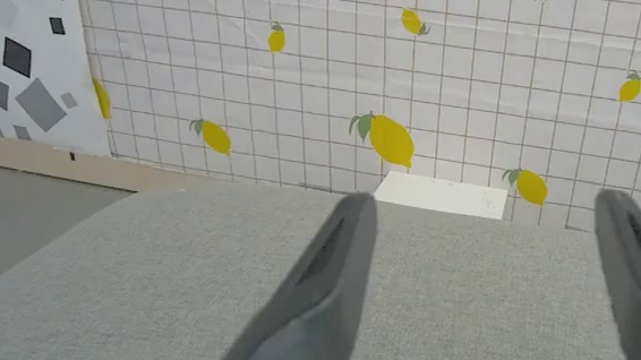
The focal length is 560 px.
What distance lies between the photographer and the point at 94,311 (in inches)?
15.10

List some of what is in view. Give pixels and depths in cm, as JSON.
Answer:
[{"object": "lemon-patterned panel", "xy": [464, 32], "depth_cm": 88.0}]

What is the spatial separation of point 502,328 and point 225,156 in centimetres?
91.5

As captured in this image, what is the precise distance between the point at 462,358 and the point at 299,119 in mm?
805

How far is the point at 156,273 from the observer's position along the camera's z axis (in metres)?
0.418

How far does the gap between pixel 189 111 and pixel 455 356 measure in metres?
0.943

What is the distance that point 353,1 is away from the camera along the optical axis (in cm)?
93.4

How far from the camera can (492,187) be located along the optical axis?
38.57 inches

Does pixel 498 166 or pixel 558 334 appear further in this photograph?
pixel 498 166

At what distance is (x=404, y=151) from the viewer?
1.019 m

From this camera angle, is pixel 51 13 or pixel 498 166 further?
pixel 51 13

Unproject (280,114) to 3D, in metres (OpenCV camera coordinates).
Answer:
(-0.071, -0.123, 1.088)

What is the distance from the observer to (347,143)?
1058 mm

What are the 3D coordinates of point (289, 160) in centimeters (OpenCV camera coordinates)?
(-5.7, -4.0, 112.9)

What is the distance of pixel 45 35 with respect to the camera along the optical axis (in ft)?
3.984

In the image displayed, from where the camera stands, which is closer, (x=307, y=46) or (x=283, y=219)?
(x=283, y=219)

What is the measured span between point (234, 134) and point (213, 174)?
4.45 inches

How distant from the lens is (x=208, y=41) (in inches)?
42.37
